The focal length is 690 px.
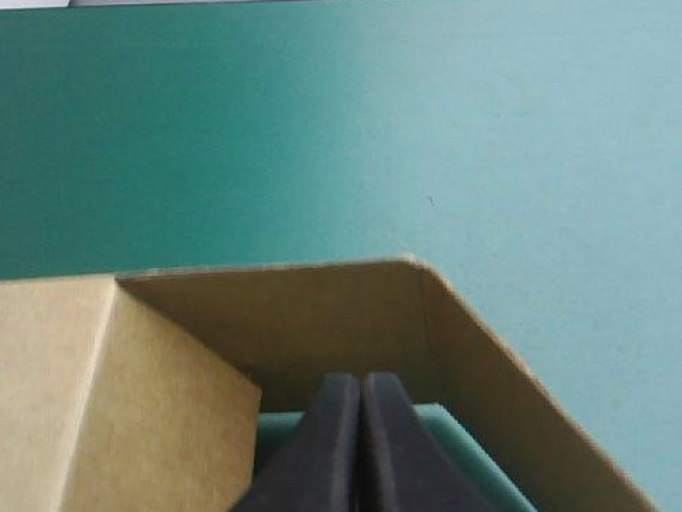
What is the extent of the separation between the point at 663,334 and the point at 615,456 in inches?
3.13

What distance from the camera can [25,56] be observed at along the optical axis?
0.608m

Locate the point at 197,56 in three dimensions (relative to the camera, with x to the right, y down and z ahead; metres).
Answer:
(-0.121, -0.168, 0.580)

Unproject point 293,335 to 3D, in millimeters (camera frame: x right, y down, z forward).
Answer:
(-22, 37, 325)

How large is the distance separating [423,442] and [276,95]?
1.570 ft

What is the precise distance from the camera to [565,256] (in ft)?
1.420

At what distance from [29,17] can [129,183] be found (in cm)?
23.9

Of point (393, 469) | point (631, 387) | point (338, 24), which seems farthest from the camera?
point (338, 24)

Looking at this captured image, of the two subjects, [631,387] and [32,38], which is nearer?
[631,387]

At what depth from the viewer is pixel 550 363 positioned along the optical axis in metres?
0.397

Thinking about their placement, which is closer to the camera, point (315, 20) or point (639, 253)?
point (639, 253)

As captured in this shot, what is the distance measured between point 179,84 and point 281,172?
13.4 centimetres

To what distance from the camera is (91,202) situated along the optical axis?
0.511 m

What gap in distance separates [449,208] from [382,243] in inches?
2.05

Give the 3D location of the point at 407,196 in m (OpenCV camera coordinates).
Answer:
(0.046, -0.042, 0.474)

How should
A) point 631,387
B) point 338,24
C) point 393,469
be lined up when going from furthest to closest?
point 338,24
point 631,387
point 393,469

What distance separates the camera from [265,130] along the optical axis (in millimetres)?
526

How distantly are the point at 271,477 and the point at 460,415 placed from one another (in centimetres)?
30.0

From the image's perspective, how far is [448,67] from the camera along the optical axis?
0.534 m

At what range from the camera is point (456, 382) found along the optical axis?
346mm

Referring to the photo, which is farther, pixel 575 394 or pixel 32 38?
pixel 32 38

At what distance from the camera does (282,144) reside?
0.516 metres

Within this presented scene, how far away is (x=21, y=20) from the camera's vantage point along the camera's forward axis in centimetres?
63.6
